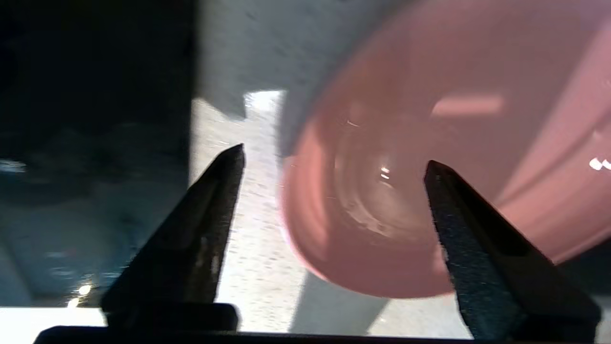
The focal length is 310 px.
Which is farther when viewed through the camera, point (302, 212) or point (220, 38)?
point (302, 212)

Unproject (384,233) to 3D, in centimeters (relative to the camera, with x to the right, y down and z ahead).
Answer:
(5.0, 3.6, 20.0)

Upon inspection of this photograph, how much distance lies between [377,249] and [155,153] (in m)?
0.144

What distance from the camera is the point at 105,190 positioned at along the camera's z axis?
147 millimetres

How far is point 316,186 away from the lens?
165 millimetres

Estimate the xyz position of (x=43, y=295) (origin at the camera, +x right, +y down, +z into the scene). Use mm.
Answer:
(-158, 71, 187)

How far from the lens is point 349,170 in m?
0.167

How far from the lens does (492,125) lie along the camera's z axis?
16.1 cm

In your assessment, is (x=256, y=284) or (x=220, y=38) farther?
(x=256, y=284)

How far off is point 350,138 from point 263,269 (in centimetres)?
10.4

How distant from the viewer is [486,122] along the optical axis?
0.523ft

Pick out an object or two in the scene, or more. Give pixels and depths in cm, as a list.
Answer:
- plate (453, 120): 15.6 cm

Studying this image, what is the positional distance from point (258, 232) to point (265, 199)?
2.5 centimetres

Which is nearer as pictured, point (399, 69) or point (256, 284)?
point (399, 69)

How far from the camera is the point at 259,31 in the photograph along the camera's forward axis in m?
0.110

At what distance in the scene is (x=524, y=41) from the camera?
0.128m

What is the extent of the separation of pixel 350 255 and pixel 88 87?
0.160 m

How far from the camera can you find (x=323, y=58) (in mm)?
120
